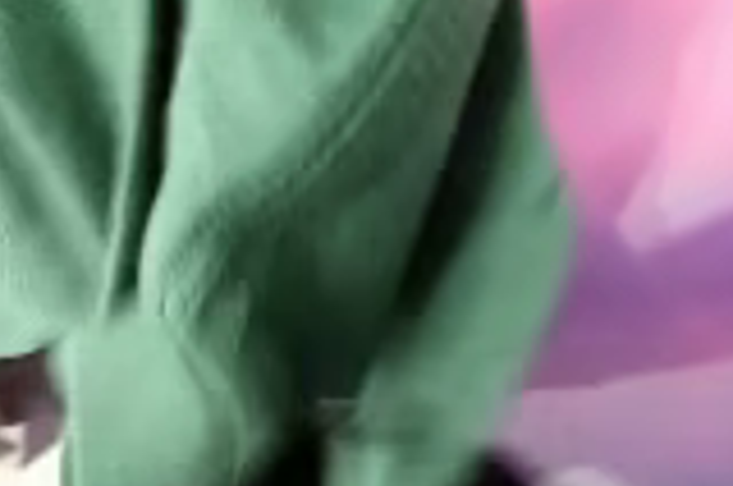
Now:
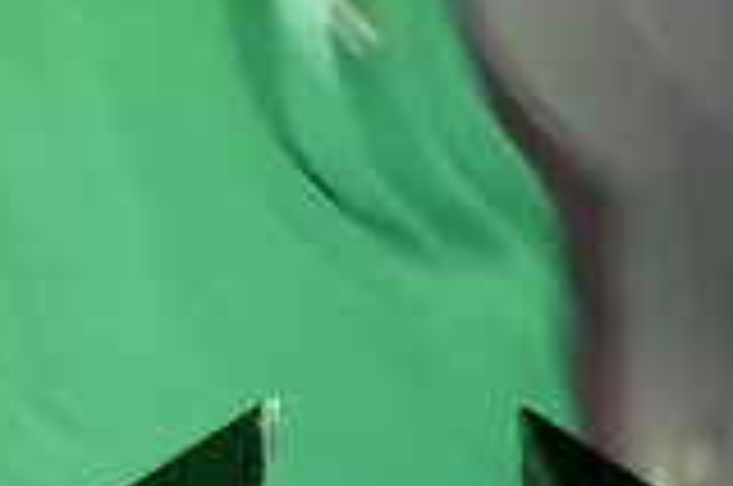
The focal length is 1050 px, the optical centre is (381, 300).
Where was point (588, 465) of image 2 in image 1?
on the gripper
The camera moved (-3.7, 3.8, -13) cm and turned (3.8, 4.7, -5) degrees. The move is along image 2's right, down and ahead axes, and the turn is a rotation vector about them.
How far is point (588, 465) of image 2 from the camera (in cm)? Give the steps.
Match in image 1: it moves with the camera, so can't triangulate
Depth ≈ 17.0 cm
